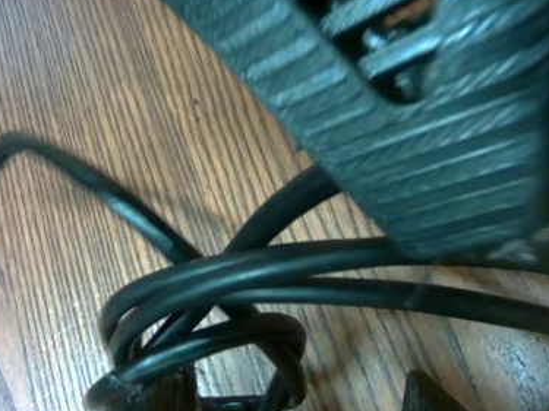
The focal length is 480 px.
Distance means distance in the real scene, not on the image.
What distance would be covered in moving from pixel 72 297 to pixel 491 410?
0.154 m

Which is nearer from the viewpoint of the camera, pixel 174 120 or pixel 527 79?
pixel 527 79

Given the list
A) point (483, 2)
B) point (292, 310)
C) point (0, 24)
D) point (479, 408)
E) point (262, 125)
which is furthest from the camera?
point (0, 24)

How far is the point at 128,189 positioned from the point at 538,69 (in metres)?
0.175

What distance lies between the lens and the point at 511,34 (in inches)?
1.45

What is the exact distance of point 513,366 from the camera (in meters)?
0.134

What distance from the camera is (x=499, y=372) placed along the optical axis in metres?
0.135

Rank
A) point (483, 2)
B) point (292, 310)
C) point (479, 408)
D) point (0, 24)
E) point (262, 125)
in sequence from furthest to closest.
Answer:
point (0, 24) → point (262, 125) → point (292, 310) → point (479, 408) → point (483, 2)

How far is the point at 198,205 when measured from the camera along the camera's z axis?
18.1cm

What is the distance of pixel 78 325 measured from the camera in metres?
0.184

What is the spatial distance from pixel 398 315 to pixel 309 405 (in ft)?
0.134

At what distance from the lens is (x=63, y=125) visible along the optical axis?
21.2 cm

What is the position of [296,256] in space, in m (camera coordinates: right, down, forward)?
(0.003, 0.007, 0.067)

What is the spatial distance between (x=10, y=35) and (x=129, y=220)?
0.122 m

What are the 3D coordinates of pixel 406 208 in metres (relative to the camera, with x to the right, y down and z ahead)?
(0.014, 0.000, 0.048)

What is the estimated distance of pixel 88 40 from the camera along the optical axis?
220 mm

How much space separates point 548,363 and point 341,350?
6.1 centimetres

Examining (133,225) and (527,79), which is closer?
(527,79)

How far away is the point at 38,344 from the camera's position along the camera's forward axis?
18.7 centimetres

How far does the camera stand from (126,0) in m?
0.220

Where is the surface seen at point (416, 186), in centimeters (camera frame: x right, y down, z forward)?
(1.4, -0.2, 4.6)

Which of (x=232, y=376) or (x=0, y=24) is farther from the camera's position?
(x=0, y=24)

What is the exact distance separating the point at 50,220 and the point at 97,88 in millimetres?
60
